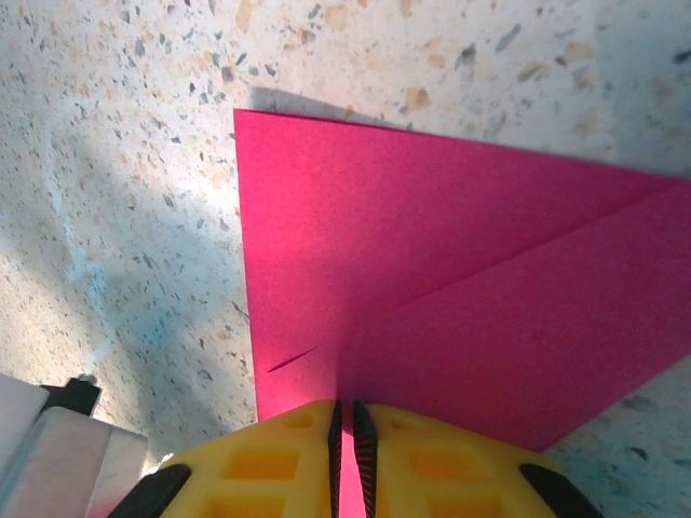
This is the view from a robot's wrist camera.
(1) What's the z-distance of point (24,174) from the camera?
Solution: about 15.9 cm
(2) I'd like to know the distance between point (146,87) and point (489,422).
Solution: about 10.2 cm
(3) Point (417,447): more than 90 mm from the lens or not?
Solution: no
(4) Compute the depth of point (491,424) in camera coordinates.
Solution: about 7.2 cm
